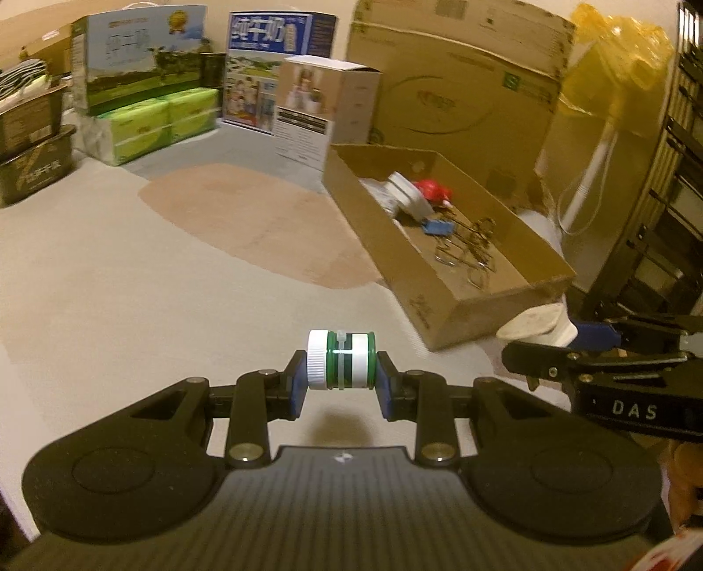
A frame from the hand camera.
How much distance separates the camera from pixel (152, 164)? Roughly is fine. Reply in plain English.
The depth at pixel (152, 164) is 476 mm.
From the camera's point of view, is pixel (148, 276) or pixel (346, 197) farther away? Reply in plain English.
Of pixel (346, 197) and pixel (148, 276), the one farther from the camera is pixel (346, 197).
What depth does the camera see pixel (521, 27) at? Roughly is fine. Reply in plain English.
The distance from the camera to pixel (521, 27) is 355 mm.
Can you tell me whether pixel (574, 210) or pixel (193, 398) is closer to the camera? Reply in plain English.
From the camera's viewpoint, the closer of pixel (574, 210) and pixel (193, 398) is pixel (193, 398).
